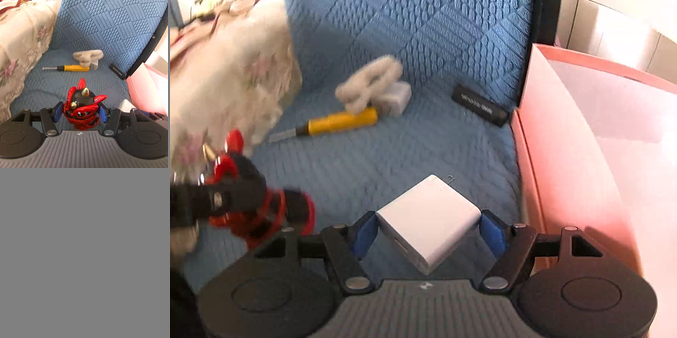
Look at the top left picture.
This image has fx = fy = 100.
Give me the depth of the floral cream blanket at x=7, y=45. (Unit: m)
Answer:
0.134 m
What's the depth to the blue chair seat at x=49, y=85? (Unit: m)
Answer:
0.262 m
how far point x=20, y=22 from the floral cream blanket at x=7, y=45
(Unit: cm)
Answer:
7.7 cm
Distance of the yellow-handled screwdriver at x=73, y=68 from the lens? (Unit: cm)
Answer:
31.7 cm
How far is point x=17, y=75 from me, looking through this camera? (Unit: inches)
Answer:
7.7 in
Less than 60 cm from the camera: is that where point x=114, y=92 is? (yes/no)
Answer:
Yes
